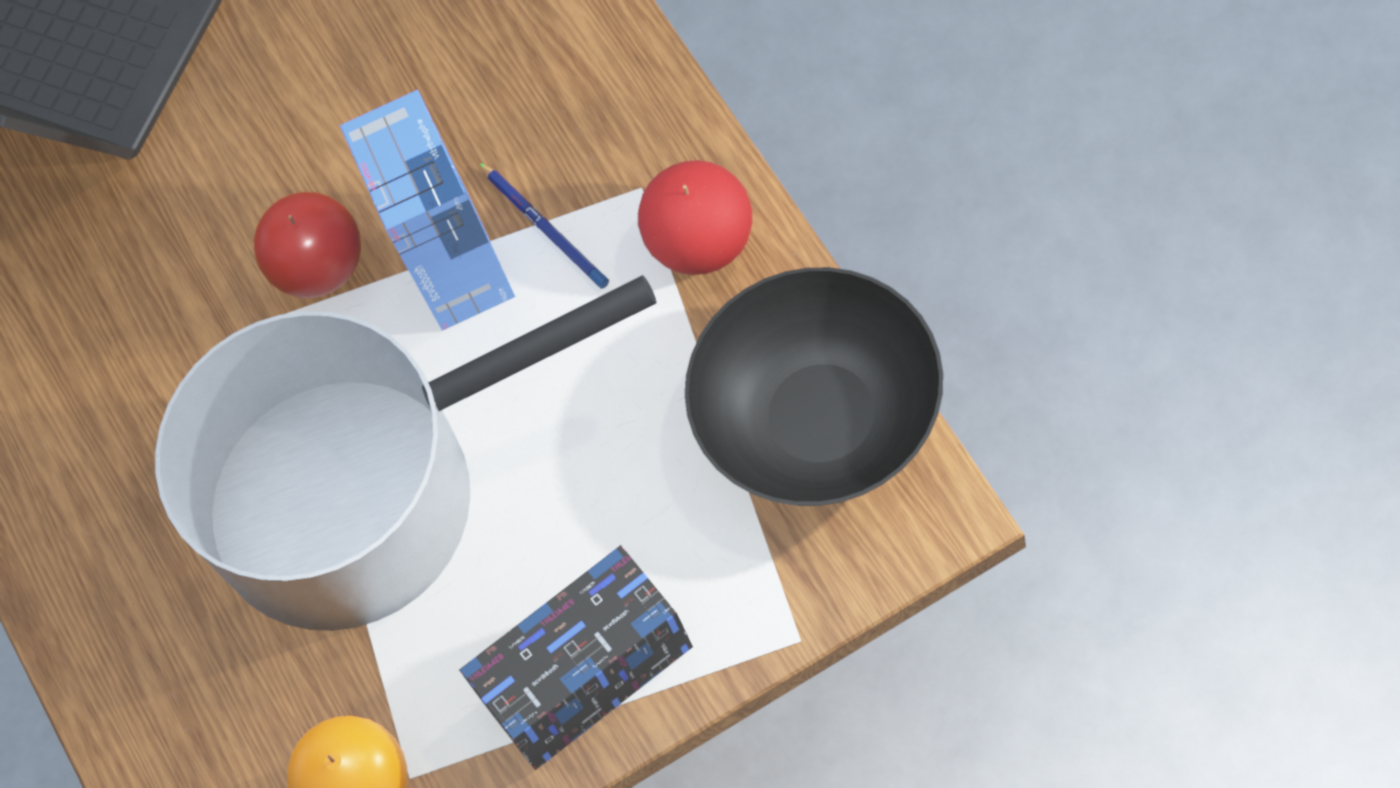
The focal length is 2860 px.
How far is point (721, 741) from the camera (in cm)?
279.6
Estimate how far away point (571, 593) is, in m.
1.933
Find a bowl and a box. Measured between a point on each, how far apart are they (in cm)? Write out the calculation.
Bowl: pixel (813, 386), depth ~ 204.5 cm
Box: pixel (427, 210), depth ~ 196.0 cm
Offset across the image ~ 29.4 cm
Depth offset = 204.5 - 196.0 = 8.5 cm
Distance = sqrt(offset across the image**2 + depth offset**2) = sqrt(29.4**2 + 8.5**2) = 30.6 cm
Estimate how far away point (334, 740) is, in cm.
191.9
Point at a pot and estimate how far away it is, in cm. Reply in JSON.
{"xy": [335, 458], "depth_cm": 207.8}
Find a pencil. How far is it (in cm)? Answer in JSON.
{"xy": [546, 227], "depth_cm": 212.2}
